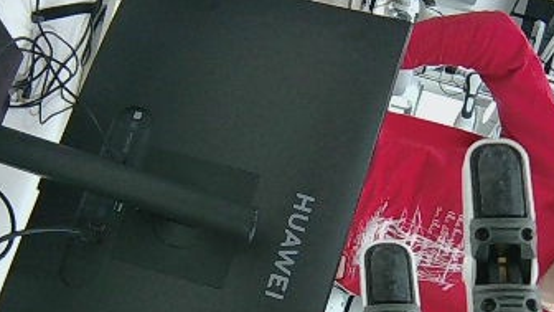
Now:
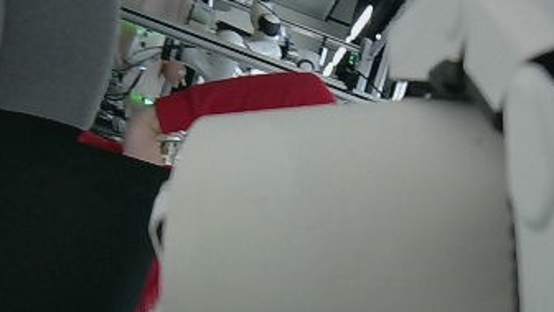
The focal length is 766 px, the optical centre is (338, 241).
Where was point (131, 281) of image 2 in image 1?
[372, 102]
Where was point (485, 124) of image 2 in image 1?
out of view
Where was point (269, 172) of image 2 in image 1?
out of view
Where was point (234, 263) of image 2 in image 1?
out of view
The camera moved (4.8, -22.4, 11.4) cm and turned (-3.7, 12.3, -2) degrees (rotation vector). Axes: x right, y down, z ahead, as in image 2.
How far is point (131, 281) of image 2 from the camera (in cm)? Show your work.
Match in image 1: (372, 102)
Lens distortion: small
Without the rotation = (372, 102) rotated by (3.7, -12.3, 2) degrees = (211, 46)
Shift in y = 46 - 281 = -235 px
Pixels from centre = 46 - 241 = -195 px
Depth = (focal length × move down - pixels from centre × move ahead) / shift = (766 × (-22.4) - (-195) × 11.4) / (-235) = (-17158.4 - (-2223)) / (-235) = -14935.4 / (-235) = 63.6 cm
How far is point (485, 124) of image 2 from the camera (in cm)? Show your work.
Match in image 1: out of view, so can't triangulate
Estimated depth ≈ 11.4 cm
